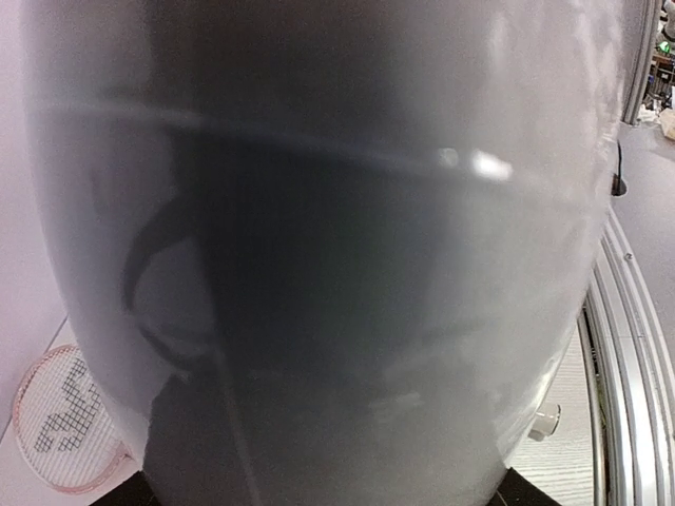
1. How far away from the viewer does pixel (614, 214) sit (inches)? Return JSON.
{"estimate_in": 16.6}
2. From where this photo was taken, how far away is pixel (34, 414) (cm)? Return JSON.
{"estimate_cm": 33.9}
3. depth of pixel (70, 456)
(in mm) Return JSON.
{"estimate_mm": 298}
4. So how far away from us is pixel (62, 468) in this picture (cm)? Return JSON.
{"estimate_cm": 28.7}
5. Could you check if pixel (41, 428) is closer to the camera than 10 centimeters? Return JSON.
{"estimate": false}
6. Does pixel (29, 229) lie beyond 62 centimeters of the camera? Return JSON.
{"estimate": false}
